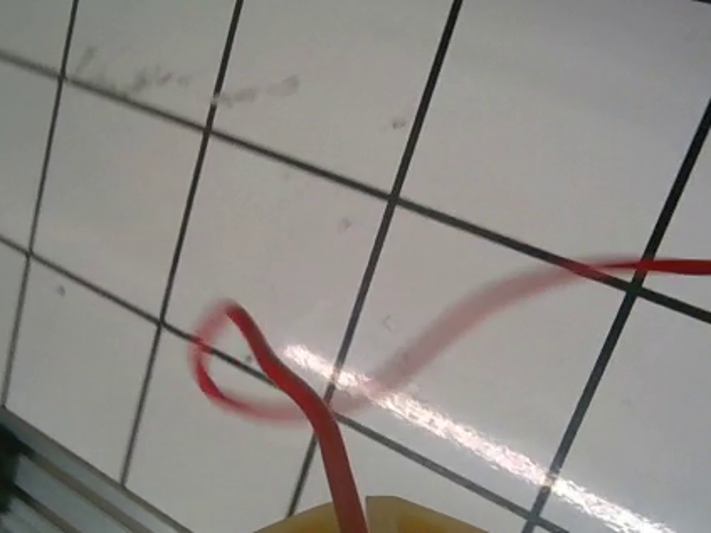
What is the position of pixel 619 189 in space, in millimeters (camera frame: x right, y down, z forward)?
(95, -28, 241)

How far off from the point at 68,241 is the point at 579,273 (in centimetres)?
26.5

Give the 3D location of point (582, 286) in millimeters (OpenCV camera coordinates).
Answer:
(85, 8, 249)

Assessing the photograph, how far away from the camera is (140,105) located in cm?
33.1

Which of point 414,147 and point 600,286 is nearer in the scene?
point 600,286

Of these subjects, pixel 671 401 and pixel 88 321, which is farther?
pixel 88 321

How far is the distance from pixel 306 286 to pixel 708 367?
163mm

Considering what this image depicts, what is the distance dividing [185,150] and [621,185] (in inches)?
7.74

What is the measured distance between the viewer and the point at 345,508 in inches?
3.33

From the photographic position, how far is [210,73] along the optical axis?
311mm

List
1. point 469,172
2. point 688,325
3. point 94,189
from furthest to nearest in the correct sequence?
point 94,189 → point 469,172 → point 688,325

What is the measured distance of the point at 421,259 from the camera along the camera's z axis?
0.903 feet

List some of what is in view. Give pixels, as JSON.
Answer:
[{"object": "red cable", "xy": [684, 268]}]

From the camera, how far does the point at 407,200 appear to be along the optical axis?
276 mm

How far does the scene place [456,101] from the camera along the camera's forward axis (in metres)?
0.264

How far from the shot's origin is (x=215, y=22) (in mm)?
308

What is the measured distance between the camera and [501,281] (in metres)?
0.262

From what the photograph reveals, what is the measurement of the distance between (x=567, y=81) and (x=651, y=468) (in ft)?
0.479
